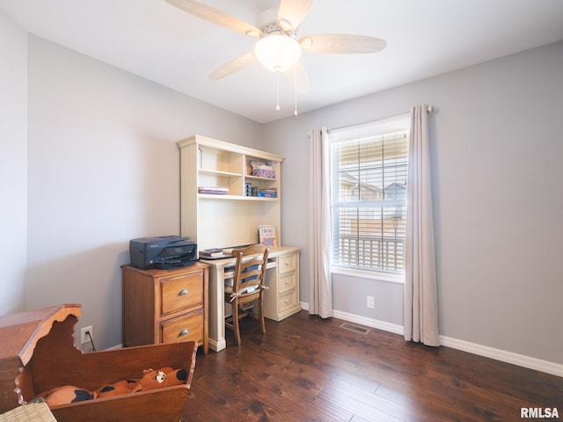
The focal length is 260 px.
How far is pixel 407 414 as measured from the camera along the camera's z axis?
5.25ft

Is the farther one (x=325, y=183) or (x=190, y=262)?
(x=325, y=183)

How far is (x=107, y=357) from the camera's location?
1408 mm

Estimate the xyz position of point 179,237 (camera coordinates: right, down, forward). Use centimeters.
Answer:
(-93, 24, 234)

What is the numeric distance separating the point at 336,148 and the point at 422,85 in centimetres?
105

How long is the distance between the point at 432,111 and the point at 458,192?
32.1 inches

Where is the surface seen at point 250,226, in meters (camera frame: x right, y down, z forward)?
(-0.42, 0.21, 3.50)

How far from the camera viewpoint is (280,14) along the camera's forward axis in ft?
4.20

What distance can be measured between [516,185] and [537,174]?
148 mm

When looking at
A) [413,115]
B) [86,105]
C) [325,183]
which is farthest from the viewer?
[325,183]

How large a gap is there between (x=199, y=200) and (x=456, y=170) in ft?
8.40

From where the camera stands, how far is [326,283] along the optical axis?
3041mm

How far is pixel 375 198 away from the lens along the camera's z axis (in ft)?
9.44

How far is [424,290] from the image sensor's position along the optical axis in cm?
240

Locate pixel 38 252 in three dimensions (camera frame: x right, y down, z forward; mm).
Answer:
(-1770, 304, 1888)

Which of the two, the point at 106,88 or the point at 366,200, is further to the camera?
the point at 366,200

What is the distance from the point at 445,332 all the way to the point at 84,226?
3.29 m

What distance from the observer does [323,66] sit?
2293 mm

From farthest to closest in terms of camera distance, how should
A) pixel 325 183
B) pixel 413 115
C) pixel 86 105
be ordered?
pixel 325 183 → pixel 413 115 → pixel 86 105

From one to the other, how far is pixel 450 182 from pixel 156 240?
8.79 ft

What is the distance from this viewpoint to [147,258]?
210cm

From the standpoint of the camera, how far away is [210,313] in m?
2.43

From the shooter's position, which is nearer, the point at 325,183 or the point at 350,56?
the point at 350,56
